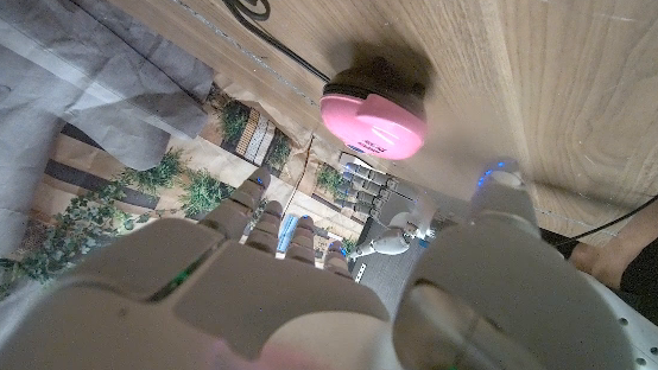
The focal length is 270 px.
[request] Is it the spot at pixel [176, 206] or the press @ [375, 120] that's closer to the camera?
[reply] the press @ [375, 120]
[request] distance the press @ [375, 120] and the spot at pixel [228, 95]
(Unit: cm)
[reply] about 54 cm
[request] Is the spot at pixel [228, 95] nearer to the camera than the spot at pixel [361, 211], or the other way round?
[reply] the spot at pixel [361, 211]
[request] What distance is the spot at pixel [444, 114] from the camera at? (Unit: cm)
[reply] about 32 cm
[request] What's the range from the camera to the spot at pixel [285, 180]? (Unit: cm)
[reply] about 83 cm
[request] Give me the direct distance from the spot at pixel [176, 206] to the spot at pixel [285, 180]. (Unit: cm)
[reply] about 31 cm
